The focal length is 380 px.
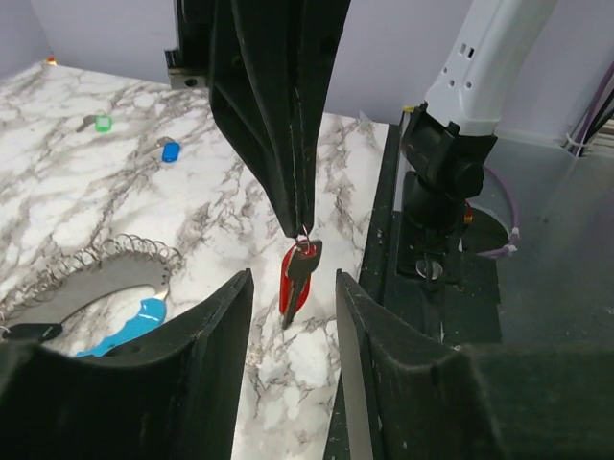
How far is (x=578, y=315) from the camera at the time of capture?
0.399 meters

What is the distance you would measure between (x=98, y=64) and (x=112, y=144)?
1.125ft

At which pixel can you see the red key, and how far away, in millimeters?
[297, 276], 190 millimeters

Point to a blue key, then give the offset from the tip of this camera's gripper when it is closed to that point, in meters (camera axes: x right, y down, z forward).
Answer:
(170, 150), offset (-0.201, -0.143, 0.408)

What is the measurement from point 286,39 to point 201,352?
0.381 ft

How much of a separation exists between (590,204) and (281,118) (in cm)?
57.2

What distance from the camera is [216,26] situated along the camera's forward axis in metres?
0.147

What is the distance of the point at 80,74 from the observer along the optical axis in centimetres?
72.8

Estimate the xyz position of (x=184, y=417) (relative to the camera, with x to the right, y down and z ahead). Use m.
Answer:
(-0.023, 0.033, 0.067)

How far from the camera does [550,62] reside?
0.584 m

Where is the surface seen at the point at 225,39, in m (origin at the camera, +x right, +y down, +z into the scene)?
(-0.034, -0.080, 0.154)

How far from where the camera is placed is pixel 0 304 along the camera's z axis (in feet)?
1.181

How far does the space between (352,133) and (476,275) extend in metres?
0.324

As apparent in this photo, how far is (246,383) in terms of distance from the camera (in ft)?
1.066

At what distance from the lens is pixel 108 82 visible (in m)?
0.710

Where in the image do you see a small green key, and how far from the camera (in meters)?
[103, 123], 0.602 meters

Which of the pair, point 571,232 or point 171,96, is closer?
point 571,232

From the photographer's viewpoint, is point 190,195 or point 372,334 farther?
point 190,195

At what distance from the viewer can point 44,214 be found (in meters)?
0.452

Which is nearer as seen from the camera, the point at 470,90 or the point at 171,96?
the point at 470,90
